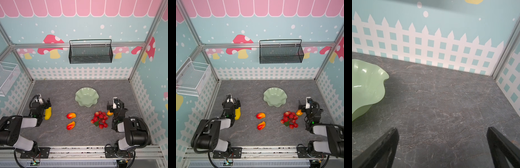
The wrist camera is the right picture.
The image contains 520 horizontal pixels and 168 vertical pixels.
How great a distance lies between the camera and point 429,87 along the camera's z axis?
0.348 m

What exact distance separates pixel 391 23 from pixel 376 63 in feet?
0.601

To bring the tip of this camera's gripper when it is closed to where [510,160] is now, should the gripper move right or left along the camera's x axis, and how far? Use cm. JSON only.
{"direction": "right", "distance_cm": 4.4}

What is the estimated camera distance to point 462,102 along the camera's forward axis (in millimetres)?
310

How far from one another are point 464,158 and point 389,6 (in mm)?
561

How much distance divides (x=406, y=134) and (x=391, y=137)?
0.139 metres

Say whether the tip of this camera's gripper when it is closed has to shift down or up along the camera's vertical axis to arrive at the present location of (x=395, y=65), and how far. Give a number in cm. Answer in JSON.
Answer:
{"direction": "up", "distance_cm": 12.6}

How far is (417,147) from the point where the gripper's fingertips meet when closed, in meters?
0.132

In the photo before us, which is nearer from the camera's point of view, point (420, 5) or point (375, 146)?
point (375, 146)

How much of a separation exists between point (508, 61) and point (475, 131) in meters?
0.383

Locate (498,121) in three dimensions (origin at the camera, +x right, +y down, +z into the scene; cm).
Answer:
(18.6, 10.4, 26.7)

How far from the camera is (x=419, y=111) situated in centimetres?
26.3

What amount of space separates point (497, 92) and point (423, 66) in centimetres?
35.2

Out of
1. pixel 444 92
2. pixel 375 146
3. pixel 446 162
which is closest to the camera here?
pixel 375 146

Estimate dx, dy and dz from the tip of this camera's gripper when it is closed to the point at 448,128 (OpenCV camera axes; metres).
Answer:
(0.023, 0.055, 0.140)

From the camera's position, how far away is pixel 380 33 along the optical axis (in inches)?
18.22

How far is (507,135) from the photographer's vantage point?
23.8 centimetres

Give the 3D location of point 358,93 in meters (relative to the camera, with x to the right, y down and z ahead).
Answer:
(-0.217, 0.023, 0.281)

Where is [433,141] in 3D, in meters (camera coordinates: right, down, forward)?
(-0.004, 0.117, 0.209)

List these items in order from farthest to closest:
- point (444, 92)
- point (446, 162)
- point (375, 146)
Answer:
point (444, 92) → point (446, 162) → point (375, 146)

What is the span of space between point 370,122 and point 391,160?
0.567ft

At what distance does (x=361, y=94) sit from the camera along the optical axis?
0.916 ft

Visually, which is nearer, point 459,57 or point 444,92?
point 444,92

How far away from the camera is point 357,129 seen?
212 millimetres

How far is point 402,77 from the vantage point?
373mm

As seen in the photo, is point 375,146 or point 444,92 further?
point 444,92

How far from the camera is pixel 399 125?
227 mm
